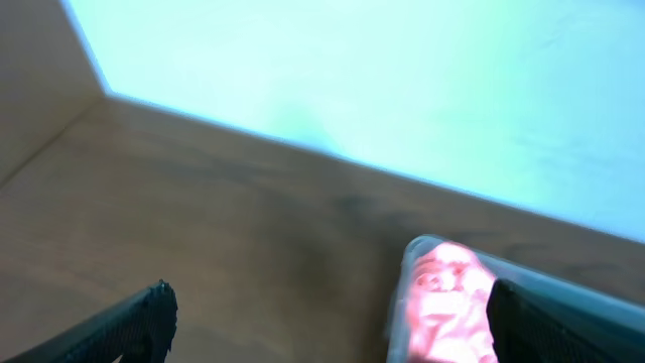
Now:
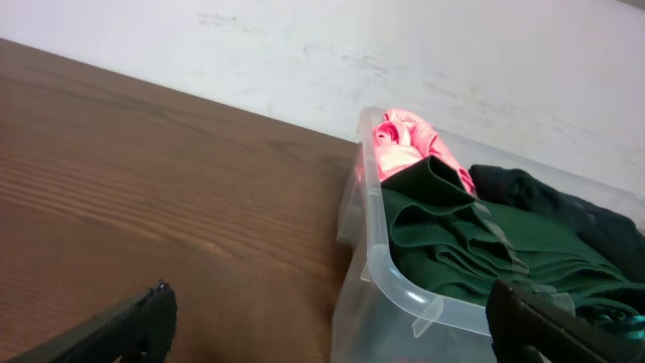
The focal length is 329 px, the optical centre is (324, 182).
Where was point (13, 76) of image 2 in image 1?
[137, 154]
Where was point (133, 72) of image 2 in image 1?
[220, 121]
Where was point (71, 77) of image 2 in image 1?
[174, 141]
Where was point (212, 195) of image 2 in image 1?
[283, 287]
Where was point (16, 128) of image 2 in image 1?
[146, 225]
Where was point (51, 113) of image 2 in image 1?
[165, 199]
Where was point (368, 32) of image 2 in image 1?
[443, 95]
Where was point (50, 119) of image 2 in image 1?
[166, 208]
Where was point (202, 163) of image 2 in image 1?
[276, 246]
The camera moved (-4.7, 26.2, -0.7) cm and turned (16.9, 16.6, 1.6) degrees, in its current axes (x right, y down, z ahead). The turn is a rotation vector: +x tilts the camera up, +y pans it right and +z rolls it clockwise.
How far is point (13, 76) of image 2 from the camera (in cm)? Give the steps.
Same point in image 1: (137, 154)
Lens distortion: small
With the camera's turn undone = (137, 154) rotated by (-16.9, -16.6, -1.6) degrees = (-26, 267)
Disparity in y = 267 - 76 = 191 px
Pixels from centre = 267 - 182 = 85 px
Depth = (focal length * move down - pixels from centre * move ahead) / disparity = (329 * 26.2 - 85 * (-0.7)) / 191 = (8619.8 - (-59.5)) / 191 = 8679.3 / 191 = 45.4 cm
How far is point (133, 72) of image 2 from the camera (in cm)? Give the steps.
Same point in image 1: (220, 121)
Lens distortion: small
With the camera's turn undone = (220, 121) rotated by (-16.9, -16.6, -1.6) degrees = (102, 223)
Disparity in y = 223 - 72 = 151 px
Pixels from centre = 223 - 182 = 41 px
Depth = (focal length * move down - pixels from centre * move ahead) / disparity = (329 * 26.2 - 41 * (-0.7)) / 151 = (8619.8 - (-28.7)) / 151 = 8648.5 / 151 = 57.3 cm
